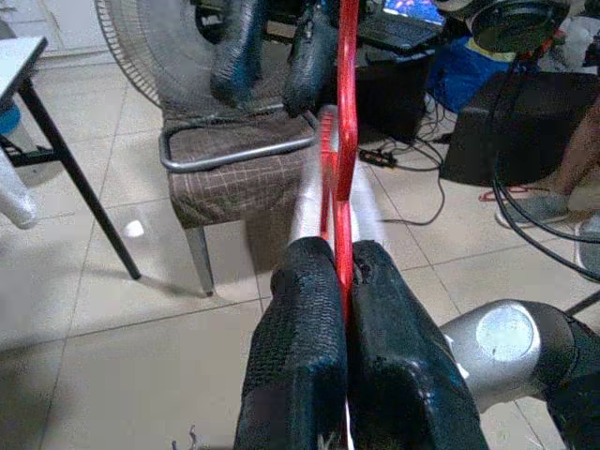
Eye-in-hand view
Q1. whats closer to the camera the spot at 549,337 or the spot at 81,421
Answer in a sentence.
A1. The closer one is the spot at 549,337.

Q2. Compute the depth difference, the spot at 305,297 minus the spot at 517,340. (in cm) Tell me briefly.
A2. Looks like -28.5 centimetres.

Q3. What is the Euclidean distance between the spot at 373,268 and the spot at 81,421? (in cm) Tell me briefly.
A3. Approximately 109.6 centimetres.

